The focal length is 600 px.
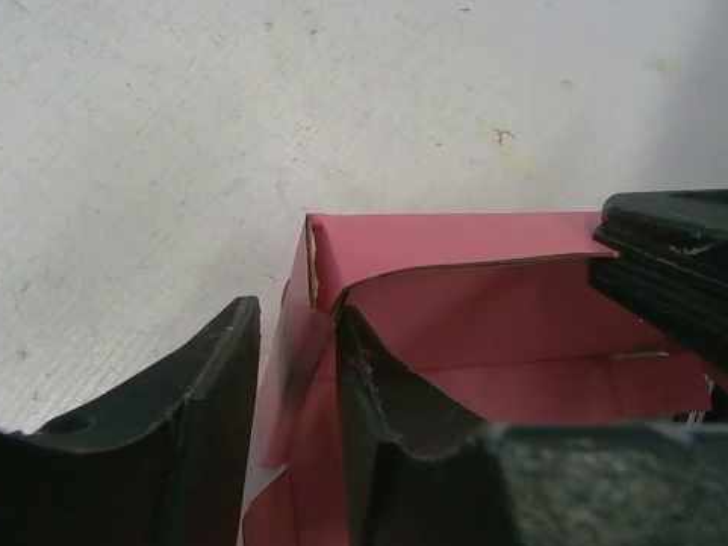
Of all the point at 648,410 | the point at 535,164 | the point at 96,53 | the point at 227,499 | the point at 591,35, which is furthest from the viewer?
the point at 591,35

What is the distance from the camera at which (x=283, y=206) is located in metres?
0.203

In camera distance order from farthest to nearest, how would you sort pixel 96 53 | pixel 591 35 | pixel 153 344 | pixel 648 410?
pixel 591 35, pixel 648 410, pixel 96 53, pixel 153 344

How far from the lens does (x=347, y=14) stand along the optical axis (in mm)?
235

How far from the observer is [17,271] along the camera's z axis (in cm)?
17.1

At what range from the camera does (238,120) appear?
0.681ft

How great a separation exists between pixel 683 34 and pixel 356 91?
175 millimetres

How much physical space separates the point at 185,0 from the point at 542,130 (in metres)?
0.150

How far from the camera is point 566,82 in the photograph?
259mm

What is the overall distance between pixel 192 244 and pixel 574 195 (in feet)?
0.493

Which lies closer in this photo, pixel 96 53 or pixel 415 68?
pixel 96 53

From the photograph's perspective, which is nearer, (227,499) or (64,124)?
(227,499)

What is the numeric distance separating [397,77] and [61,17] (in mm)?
126

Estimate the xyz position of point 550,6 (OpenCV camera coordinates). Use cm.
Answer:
(8.4, -12.0, 27.0)

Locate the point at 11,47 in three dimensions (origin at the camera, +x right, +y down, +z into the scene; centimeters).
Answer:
(-12.0, -7.7, 18.9)

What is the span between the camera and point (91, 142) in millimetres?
189

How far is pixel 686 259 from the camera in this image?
0.152 meters

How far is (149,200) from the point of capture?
18.9 centimetres

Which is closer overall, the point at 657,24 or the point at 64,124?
the point at 64,124

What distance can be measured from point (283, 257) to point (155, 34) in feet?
0.315

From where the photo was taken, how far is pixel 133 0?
0.209 meters

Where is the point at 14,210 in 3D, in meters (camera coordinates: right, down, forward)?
(-0.109, -0.019, 0.175)

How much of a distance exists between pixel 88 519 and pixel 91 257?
14.4 cm
